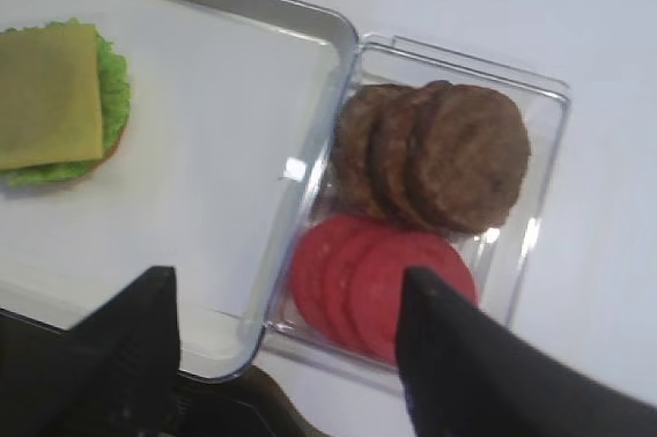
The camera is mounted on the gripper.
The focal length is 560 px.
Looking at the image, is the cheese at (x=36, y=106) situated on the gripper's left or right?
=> Left for the cheese at (x=36, y=106).
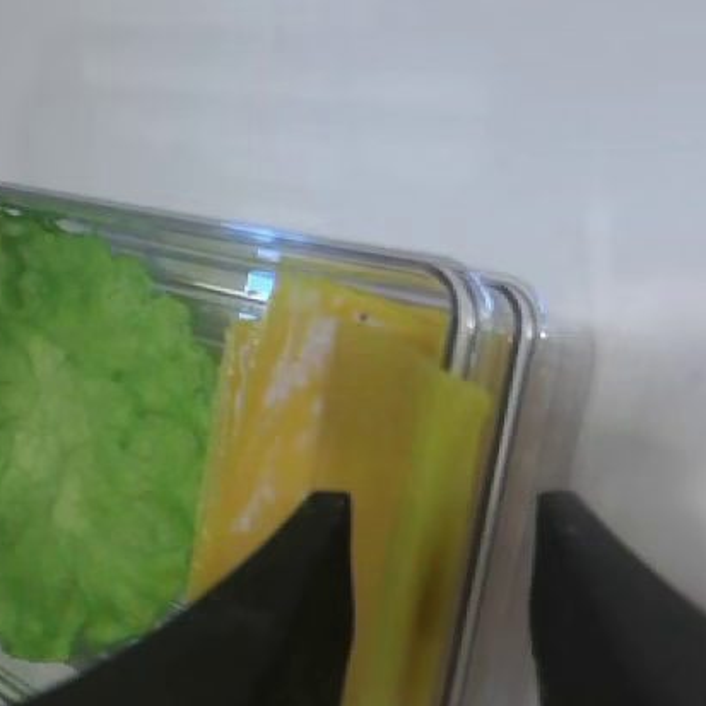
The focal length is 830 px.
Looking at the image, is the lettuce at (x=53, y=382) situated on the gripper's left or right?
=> Left for the lettuce at (x=53, y=382).
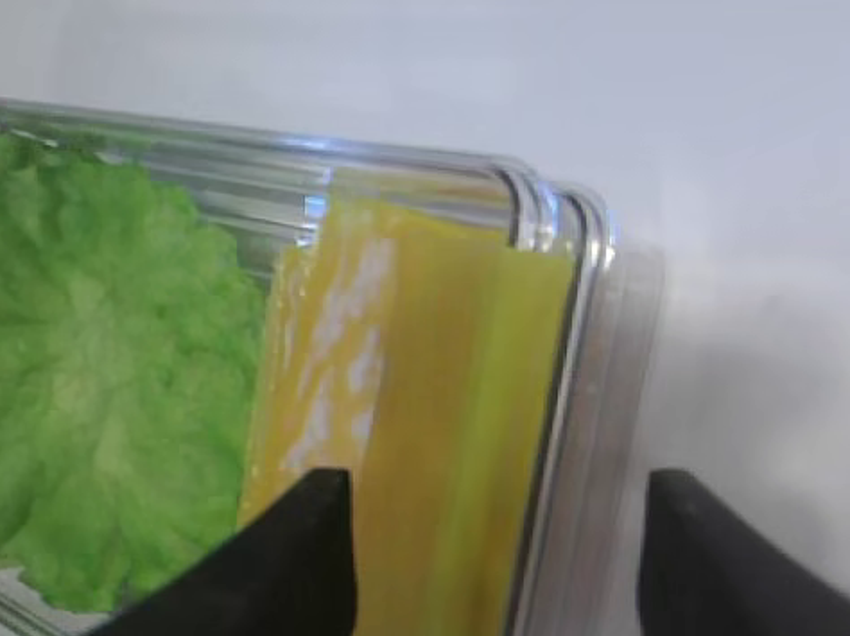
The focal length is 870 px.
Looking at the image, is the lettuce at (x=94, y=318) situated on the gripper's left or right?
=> Left for the lettuce at (x=94, y=318).
